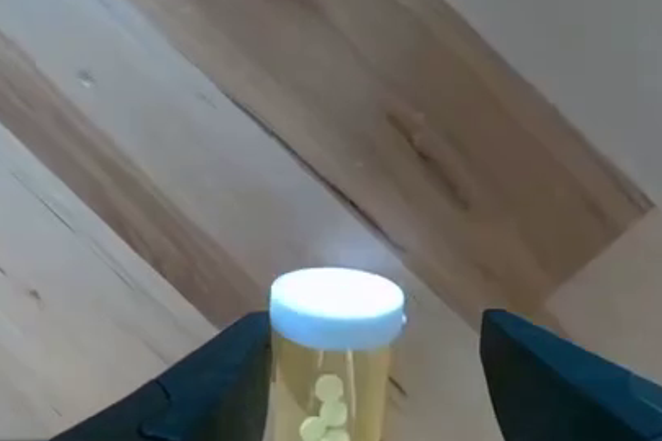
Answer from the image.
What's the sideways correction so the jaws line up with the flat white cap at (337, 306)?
1 cm left.
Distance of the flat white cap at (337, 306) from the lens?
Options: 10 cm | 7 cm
10 cm
